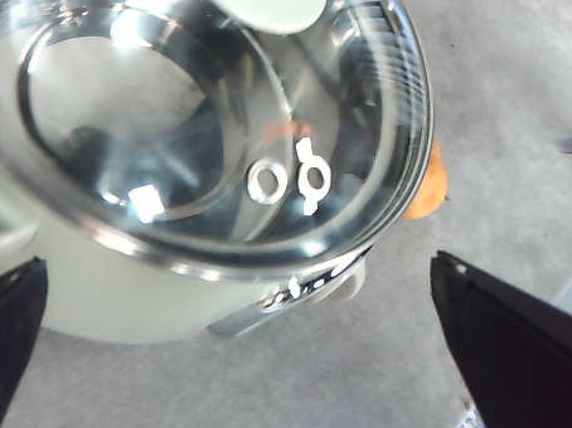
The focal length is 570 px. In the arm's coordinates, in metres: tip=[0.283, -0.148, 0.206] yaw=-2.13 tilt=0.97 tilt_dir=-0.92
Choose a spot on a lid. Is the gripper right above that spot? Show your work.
Lid: at (170, 38)
Going straight down, the gripper lands at: (57, 391)
Error right in the picture ≈ 0.027 m
Error up in the picture ≈ 0.202 m
Picture right, in the arm's axes = (cos(yaw), sin(yaw)) = (cos(-2.13), sin(-2.13)) = (-0.531, -0.848)
Picture up, in the arm's axes = (-sin(yaw), cos(yaw)) = (0.848, -0.531)
Move = error right × picture right + error up × picture up = 0.027 × (-0.531, -0.848) + 0.202 × (0.848, -0.531) = (0.157, -0.130) m
New position = tip + move = (0.283, -0.148) + (0.157, -0.130) = (0.440, -0.278) m
Length of the move = √(0.157² + (-0.130)²) = 0.204 m
Lined up (within 0.02 m)? 0.204 ≥ 0.02, so no
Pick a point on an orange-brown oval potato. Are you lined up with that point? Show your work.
Orange-brown oval potato: at (436, 185)
Going straight down, the gripper lands at: (57, 391)
Error right in the picture ≈ 0.237 m
Error up in the picture ≈ 0.148 m
Picture right, in the arm's axes = (cos(yaw), sin(yaw)) = (cos(-2.13), sin(-2.13)) = (-0.531, -0.848)
Picture up, in the arm's axes = (-sin(yaw), cos(yaw)) = (0.848, -0.531)
Move = error right × picture right + error up × picture up = 0.237 × (-0.531, -0.848) + 0.148 × (0.848, -0.531) = (0.000, -0.280) m
New position = tip + move = (0.283, -0.148) + (0.000, -0.280) = (0.283, -0.428) m
Length of the move = √(0.000² + (-0.280)²) = 0.280 m
Lined up (within 0.02 m)? 0.280 ≥ 0.02, so no
